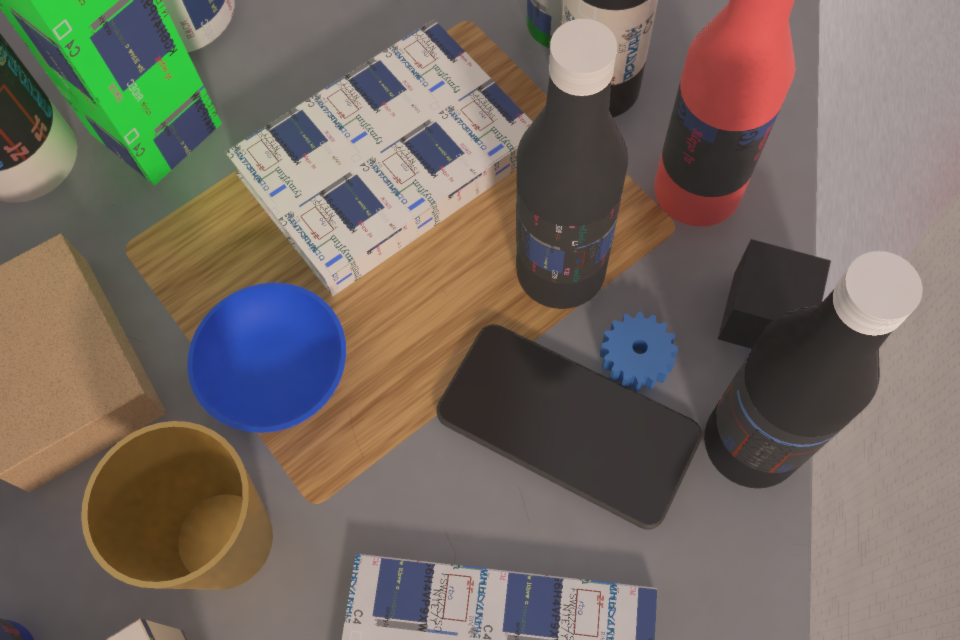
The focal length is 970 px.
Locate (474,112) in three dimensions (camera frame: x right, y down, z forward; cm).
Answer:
(-0.4, -14.2, 66.8)

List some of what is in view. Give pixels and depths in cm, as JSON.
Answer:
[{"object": "phone", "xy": [570, 425], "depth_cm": 60.0}, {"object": "bottle", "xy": [810, 374], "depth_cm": 44.3}]

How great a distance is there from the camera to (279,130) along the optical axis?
667 millimetres

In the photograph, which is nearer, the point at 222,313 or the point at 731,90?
the point at 731,90

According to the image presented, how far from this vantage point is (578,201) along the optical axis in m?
0.510

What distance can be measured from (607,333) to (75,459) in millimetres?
340

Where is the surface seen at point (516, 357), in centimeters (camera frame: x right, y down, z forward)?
(2.3, 2.4, 61.9)

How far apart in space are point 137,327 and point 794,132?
47.1 centimetres

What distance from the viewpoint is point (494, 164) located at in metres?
0.653

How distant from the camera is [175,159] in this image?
0.686 meters

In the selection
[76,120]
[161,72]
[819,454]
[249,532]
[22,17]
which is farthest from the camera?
[819,454]

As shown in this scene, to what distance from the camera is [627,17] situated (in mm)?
596

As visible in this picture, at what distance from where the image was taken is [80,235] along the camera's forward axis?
673 millimetres

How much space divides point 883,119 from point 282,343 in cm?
147.6

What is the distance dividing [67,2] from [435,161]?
240 millimetres

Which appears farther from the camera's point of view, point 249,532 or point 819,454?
point 819,454

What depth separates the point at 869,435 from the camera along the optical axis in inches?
46.18

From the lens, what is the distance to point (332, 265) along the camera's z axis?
0.626m
